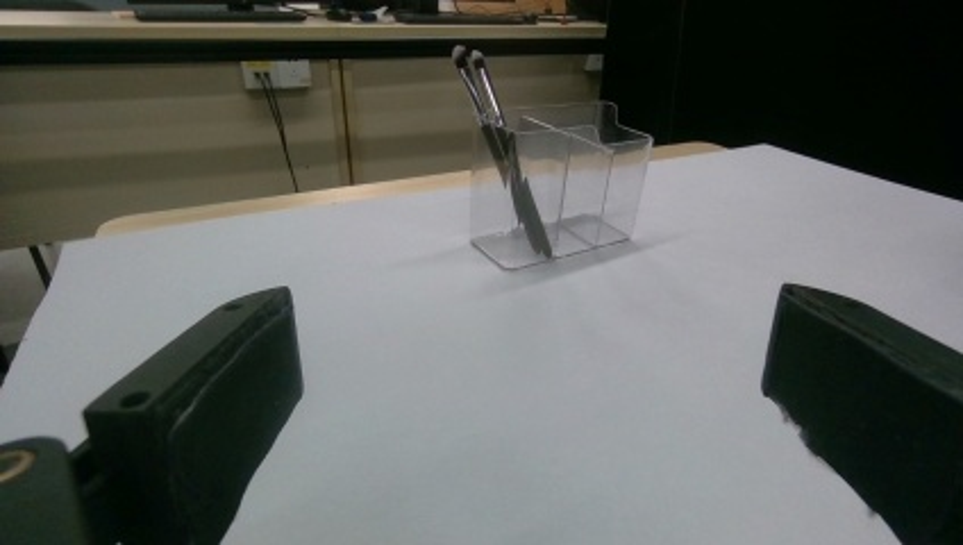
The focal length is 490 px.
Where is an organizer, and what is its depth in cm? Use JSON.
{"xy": [580, 153], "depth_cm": 33.3}
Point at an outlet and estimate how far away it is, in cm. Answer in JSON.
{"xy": [289, 73], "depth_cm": 130.2}
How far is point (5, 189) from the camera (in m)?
1.13
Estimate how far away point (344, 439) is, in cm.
21.8
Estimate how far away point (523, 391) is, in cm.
24.8
